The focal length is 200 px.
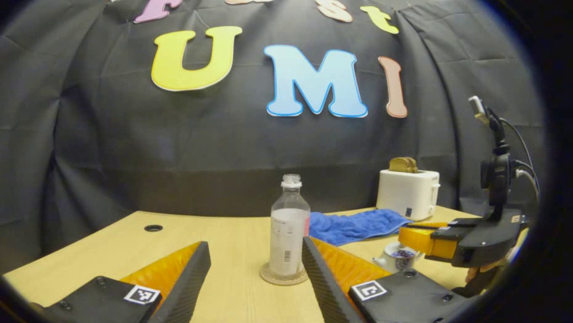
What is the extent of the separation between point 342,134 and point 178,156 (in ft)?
1.88

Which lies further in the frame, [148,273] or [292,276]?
[292,276]

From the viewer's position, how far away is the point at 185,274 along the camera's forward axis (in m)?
0.08

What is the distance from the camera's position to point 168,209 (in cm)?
57.5

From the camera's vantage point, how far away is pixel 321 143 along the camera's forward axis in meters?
0.67

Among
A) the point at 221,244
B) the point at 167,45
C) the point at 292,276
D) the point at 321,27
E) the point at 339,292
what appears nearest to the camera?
the point at 339,292

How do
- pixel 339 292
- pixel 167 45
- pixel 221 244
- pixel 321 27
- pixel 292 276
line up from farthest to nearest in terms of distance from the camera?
pixel 321 27
pixel 167 45
pixel 221 244
pixel 292 276
pixel 339 292

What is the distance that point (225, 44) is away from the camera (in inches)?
23.60

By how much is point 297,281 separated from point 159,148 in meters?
0.60

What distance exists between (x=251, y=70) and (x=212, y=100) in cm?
18.8

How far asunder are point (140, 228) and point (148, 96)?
52.1 cm

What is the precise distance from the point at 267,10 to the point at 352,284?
998mm

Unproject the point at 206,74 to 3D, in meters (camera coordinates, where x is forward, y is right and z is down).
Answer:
(0.586, -0.268, -0.347)

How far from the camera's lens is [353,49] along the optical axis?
2.317ft

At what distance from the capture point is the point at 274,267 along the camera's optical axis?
0.962ft

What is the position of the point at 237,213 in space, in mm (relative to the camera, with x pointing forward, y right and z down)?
(621, -158, 196)

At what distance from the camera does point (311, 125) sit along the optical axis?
2.175ft

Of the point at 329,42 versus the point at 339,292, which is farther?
the point at 329,42

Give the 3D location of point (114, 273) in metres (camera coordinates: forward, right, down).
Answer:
(0.198, -0.296, 0.245)

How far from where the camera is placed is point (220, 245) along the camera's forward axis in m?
0.41

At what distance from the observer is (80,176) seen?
1.565ft

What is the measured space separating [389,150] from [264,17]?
813 mm

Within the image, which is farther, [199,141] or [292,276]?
[199,141]
